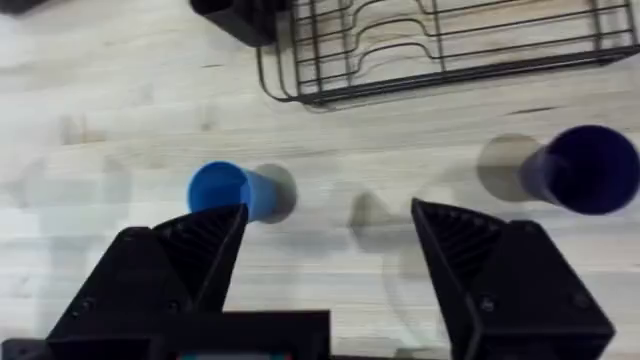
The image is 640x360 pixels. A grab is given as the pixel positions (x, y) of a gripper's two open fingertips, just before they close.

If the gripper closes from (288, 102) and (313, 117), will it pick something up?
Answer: No

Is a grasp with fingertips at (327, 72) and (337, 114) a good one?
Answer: Yes

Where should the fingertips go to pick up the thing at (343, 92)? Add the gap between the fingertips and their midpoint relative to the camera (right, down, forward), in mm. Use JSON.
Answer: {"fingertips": [[324, 82], [328, 108]], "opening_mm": 34, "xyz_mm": [3, -101, 463]}

